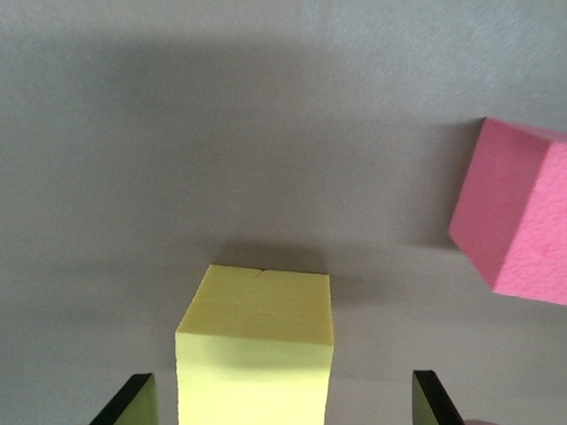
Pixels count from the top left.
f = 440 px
Does the pink block at (563, 218) sit beyond the 0.2 m mark from the camera? Reply YES or NO. Answer: NO
what is distance between the pink block at (563, 218) and the yellow block at (255, 360)
Answer in a sentence. Answer: Measured in 3D, the distance from the pink block at (563, 218) to the yellow block at (255, 360) is 0.126 m.
Quick one: depth of the surface at (561, 347)? Answer in a sentence. Answer: The camera is separated from the surface at (561, 347) by 0.228 m.
The yellow block at (255, 360) is how far from the camera? Answer in a sentence. Answer: The yellow block at (255, 360) is at a depth of 0.171 m.
How far away does the surface at (474, 298) sit from the point where this was shot? Answer in a sentence. Answer: The camera is separated from the surface at (474, 298) by 0.222 m.
